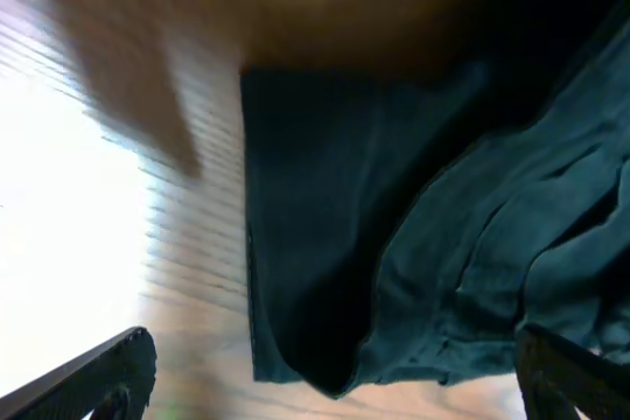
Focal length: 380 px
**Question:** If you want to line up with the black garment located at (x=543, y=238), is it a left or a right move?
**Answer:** right

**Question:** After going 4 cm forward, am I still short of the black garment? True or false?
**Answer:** true

